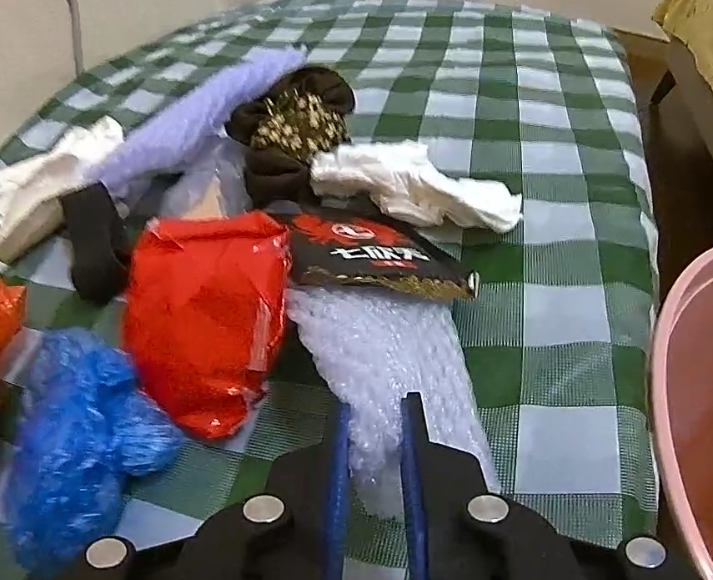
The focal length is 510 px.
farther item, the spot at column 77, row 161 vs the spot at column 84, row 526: The spot at column 77, row 161
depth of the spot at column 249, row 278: 0.158 meters
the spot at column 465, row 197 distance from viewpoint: 0.212 meters
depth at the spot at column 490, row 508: 0.076 meters
